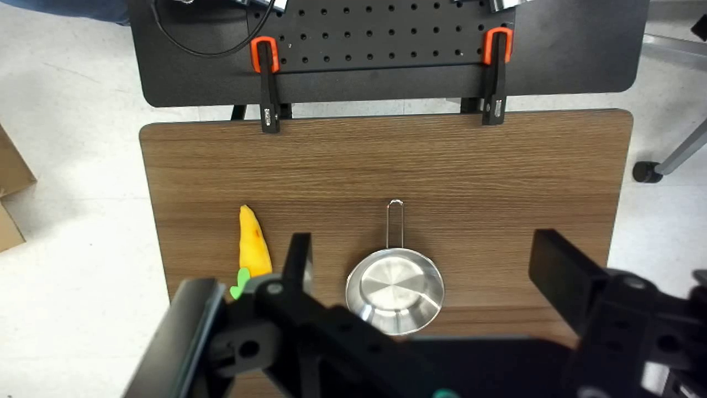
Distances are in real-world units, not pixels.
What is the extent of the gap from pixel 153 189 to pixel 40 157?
3.304ft

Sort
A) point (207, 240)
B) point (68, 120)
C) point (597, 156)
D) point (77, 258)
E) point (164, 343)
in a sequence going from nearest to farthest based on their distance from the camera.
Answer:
point (164, 343) → point (597, 156) → point (207, 240) → point (68, 120) → point (77, 258)

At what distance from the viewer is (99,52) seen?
44.91 inches

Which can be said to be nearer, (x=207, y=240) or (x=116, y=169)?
(x=207, y=240)

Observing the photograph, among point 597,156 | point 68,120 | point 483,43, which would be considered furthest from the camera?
point 68,120

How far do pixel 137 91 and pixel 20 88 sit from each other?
0.345m

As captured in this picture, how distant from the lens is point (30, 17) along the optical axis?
1112 millimetres

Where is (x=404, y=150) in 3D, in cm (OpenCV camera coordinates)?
(6.3, -6.4, 51.5)

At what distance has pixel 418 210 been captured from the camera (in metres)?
0.543

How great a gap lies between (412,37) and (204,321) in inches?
16.96

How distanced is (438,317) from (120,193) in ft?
3.700

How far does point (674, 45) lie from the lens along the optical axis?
3.355 feet

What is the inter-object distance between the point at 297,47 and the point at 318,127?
3.81 inches

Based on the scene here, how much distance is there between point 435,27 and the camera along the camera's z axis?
0.453m

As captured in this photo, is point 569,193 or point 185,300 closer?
point 185,300

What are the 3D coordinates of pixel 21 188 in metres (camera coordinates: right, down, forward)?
(-1.016, -0.036, 1.236)

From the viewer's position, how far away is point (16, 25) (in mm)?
1120

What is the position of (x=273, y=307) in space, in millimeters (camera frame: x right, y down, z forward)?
(-21, 28, 105)

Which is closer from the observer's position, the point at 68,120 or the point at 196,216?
the point at 196,216

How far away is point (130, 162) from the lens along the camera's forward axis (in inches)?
49.34

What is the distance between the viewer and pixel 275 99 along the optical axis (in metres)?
0.459

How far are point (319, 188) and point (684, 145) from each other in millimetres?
1077

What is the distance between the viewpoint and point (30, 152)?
125.0cm
